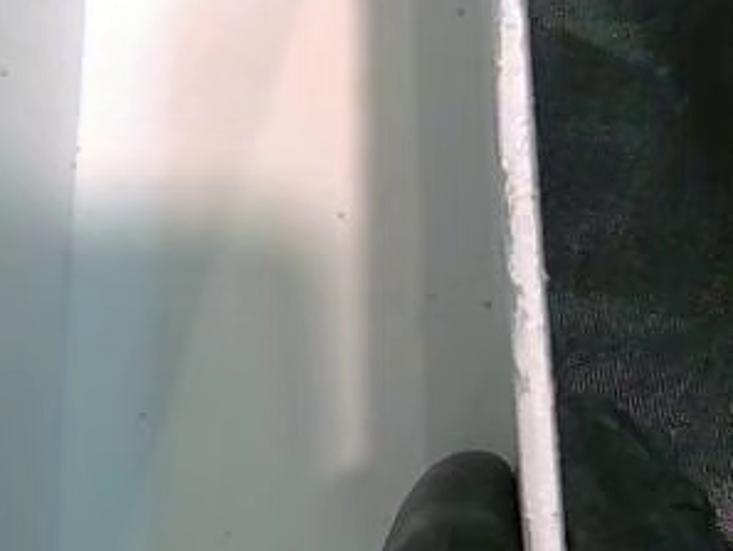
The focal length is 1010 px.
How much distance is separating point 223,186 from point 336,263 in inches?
0.99

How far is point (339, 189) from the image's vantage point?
0.151 meters

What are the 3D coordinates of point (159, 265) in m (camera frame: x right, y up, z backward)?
(-0.032, 0.001, -0.157)

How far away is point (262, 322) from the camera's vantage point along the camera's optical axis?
0.146m

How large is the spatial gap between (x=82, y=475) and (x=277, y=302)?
38 millimetres

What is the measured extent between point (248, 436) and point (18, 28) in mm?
78

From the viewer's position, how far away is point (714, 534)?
0.233ft

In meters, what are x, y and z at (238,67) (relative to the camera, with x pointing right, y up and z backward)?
(-0.020, 0.033, -0.167)

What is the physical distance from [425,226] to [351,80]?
29mm

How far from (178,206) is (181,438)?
0.038m

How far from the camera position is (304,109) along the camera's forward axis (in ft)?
0.519

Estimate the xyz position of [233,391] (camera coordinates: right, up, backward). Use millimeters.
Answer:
(-19, -17, -143)

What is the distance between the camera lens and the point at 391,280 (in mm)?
141

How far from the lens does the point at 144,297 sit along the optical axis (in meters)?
0.155

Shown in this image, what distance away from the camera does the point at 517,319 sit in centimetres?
8.1

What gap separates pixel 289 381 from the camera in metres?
0.140

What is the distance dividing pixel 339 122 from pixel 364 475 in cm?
5.5

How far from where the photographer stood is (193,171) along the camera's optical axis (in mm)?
162
